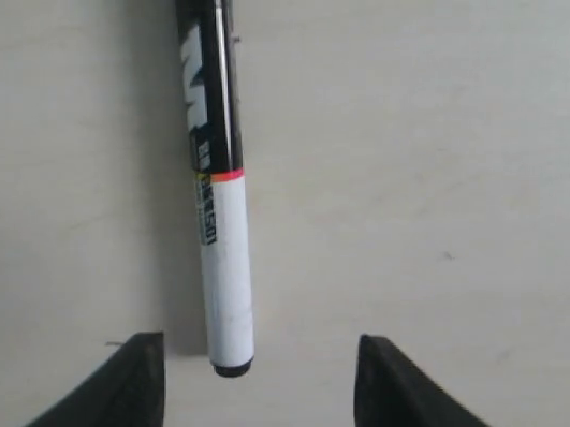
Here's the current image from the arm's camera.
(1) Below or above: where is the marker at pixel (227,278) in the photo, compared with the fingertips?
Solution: above
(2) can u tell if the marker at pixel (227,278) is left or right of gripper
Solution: left
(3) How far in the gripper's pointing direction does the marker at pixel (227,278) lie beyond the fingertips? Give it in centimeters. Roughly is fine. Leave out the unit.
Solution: 4
